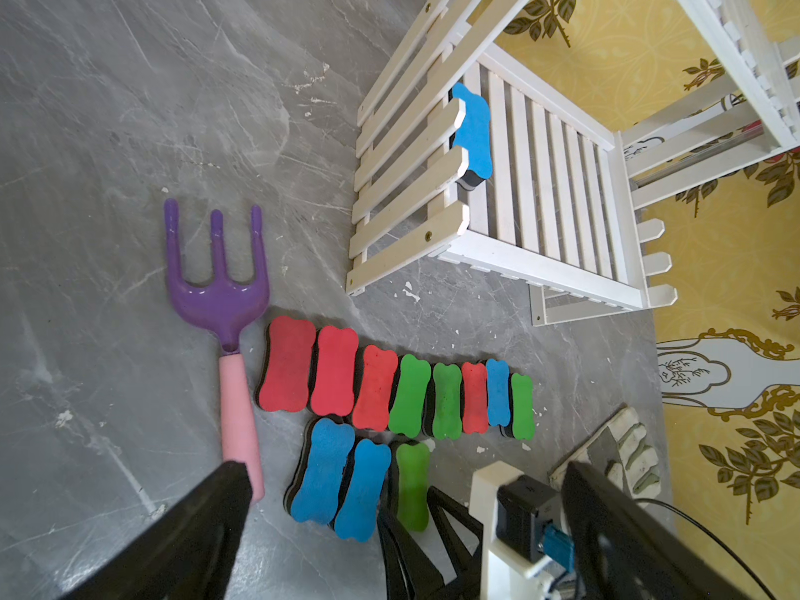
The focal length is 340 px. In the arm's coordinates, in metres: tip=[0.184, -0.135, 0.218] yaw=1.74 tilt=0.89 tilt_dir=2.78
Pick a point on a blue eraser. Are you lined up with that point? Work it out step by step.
Blue eraser: at (373, 455)
Spot straight below the gripper: (257, 421)
Gap right in the picture ≈ 0.098 m
Gap up in the picture ≈ -0.030 m
Picture right, in the arm's axes = (cos(yaw), sin(yaw)) = (cos(1.74), sin(1.74)) = (-0.168, 0.986)
Picture up, in the arm's axes = (-sin(yaw), cos(yaw)) = (-0.986, -0.168)
Move = gap right · picture right + gap up · picture up = 0.098 · (-0.168, 0.986) + (-0.030) · (-0.986, -0.168) = (0.013, 0.102) m
Goal = tip + move = (0.184, -0.135) + (0.013, 0.102) = (0.197, -0.033) m
Distance to move = √(0.013² + 0.102²) = 0.103 m
Lined up (within 0.02 m)? 0.103 ≥ 0.02, so no
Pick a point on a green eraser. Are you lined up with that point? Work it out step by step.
Green eraser: at (414, 370)
Spot straight below the gripper: (257, 421)
Gap right in the picture ≈ 0.142 m
Gap up in the picture ≈ 0.042 m
Picture right, in the arm's axes = (cos(yaw), sin(yaw)) = (cos(1.74), sin(1.74)) = (-0.168, 0.986)
Picture up, in the arm's axes = (-sin(yaw), cos(yaw)) = (-0.986, -0.168)
Move = gap right · picture right + gap up · picture up = 0.142 · (-0.168, 0.986) + 0.042 · (-0.986, -0.168) = (-0.065, 0.133) m
Goal = tip + move = (0.184, -0.135) + (-0.065, 0.133) = (0.119, -0.002) m
Distance to move = √((-0.065)² + 0.133²) = 0.148 m
Lined up (within 0.02 m)? 0.148 ≥ 0.02, so no
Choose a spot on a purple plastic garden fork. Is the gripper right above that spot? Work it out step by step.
Purple plastic garden fork: at (220, 307)
Spot straight below the gripper: (257, 421)
Gap right in the picture ≈ -0.039 m
Gap up in the picture ≈ 0.083 m
Picture right, in the arm's axes = (cos(yaw), sin(yaw)) = (cos(1.74), sin(1.74)) = (-0.168, 0.986)
Picture up, in the arm's axes = (-sin(yaw), cos(yaw)) = (-0.986, -0.168)
Move = gap right · picture right + gap up · picture up = -0.039 · (-0.168, 0.986) + 0.083 · (-0.986, -0.168) = (-0.075, -0.052) m
Goal = tip + move = (0.184, -0.135) + (-0.075, -0.052) = (0.109, -0.187) m
Distance to move = √((-0.075)² + (-0.052)²) = 0.091 m
Lined up (within 0.02 m)? 0.091 ≥ 0.02, so no
